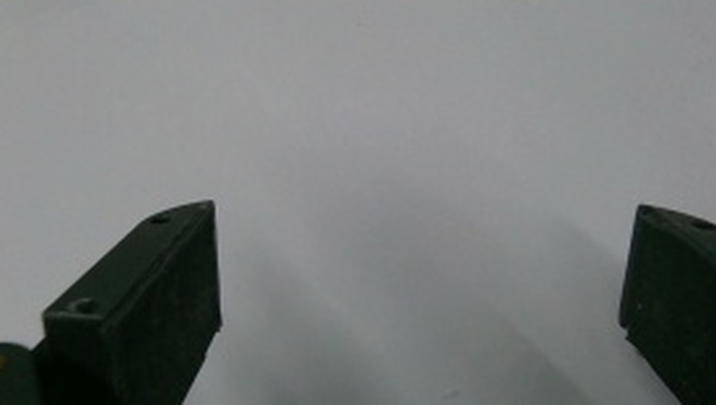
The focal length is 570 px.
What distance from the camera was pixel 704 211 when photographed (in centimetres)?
13.3

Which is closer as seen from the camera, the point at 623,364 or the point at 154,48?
the point at 623,364

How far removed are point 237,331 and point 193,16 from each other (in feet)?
0.383

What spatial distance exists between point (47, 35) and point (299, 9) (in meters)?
0.088

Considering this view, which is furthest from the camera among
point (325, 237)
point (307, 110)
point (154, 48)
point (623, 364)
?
point (154, 48)

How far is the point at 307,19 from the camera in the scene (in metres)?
0.186

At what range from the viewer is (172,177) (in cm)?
15.3

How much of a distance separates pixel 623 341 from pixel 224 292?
8.9 cm

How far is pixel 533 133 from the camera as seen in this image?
15.0 centimetres

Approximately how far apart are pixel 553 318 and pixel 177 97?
123 millimetres

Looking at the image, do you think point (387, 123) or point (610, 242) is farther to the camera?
point (387, 123)

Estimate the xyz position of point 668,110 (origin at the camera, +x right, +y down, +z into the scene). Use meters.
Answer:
(0.084, -0.025, 0.151)

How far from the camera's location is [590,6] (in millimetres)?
177

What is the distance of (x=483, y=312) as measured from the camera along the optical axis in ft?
0.407

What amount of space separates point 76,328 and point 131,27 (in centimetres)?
15.7

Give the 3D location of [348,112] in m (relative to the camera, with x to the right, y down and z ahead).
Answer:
(-0.003, -0.026, 0.161)

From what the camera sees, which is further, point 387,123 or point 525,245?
point 387,123

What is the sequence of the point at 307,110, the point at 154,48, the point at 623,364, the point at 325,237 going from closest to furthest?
1. the point at 623,364
2. the point at 325,237
3. the point at 307,110
4. the point at 154,48

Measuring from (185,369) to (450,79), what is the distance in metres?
0.115

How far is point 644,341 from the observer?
101mm

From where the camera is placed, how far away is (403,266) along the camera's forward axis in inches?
5.21

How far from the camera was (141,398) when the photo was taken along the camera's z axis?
0.226 ft

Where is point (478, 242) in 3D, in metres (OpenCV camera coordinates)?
(0.029, 0.009, 0.134)
